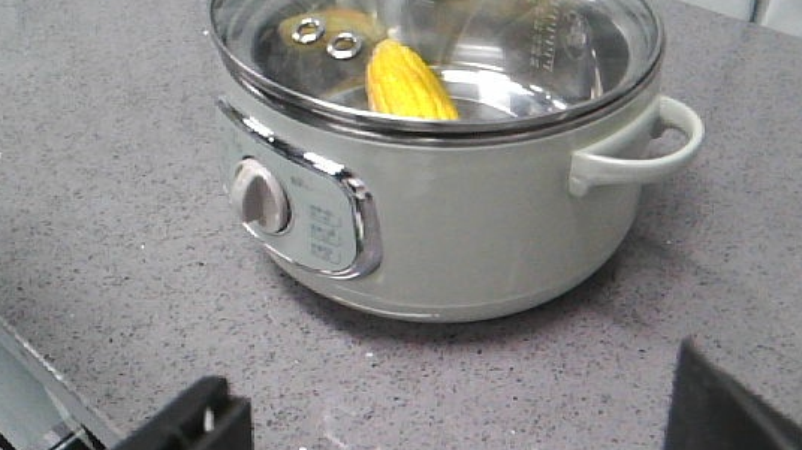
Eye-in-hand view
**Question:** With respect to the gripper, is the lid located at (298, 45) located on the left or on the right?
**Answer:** Left.

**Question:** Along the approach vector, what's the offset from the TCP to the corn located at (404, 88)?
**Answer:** Roughly 33.1 cm.

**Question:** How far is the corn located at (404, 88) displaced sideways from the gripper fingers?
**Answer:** 2.7 cm left.

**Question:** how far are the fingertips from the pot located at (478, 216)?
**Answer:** Roughly 22.6 cm.

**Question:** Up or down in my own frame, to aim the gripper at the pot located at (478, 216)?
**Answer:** Down.

